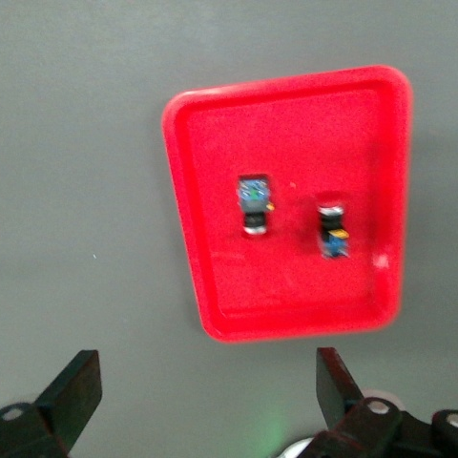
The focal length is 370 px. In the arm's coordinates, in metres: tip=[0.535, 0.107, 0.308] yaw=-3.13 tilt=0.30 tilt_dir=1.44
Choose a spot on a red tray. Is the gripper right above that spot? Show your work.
Red tray: pixel (326, 135)
Going straight down, the gripper lands at: (234, 188)
Error right in the image: about 0.109 m
Error up in the image: about 0.062 m
Image right, in the arm's axes = (cos(yaw), sin(yaw)) = (cos(-3.13), sin(-3.13)) = (-1.000, -0.012)
Image up, in the arm's axes = (-sin(yaw), cos(yaw)) = (0.012, -1.000)
Move = error right * image right + error up * image up = 0.109 * (-1.000, -0.012) + 0.062 * (0.012, -1.000) = (-0.108, -0.063) m
New position = tip + move = (0.535, 0.107) + (-0.108, -0.063) = (0.427, 0.044) m
Length of the move = sqrt((-0.108)^2 + (-0.063)^2) = 0.125 m
Lined up (within 0.02 m)? 0.125 >= 0.02, so no
